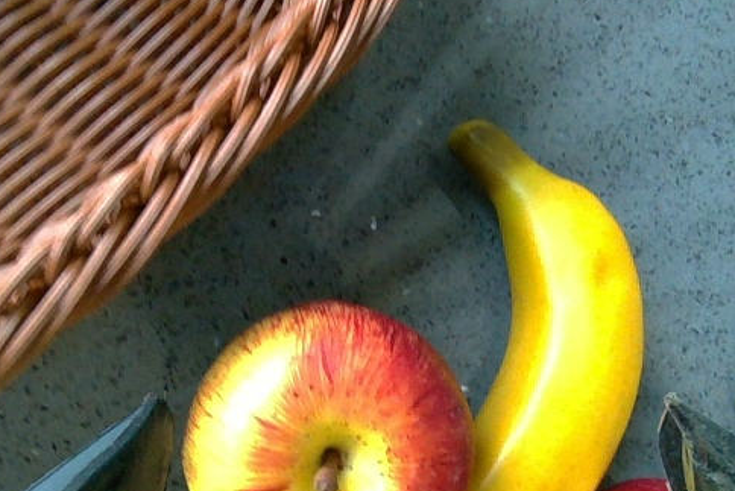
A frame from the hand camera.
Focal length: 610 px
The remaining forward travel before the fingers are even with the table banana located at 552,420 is 5.7 centimetres.
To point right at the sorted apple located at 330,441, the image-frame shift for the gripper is down.
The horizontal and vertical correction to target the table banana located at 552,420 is 4.8 centimetres right and 5.2 centimetres down.
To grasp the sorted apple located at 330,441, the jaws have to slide left.
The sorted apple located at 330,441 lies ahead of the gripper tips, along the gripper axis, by 2.8 centimetres.
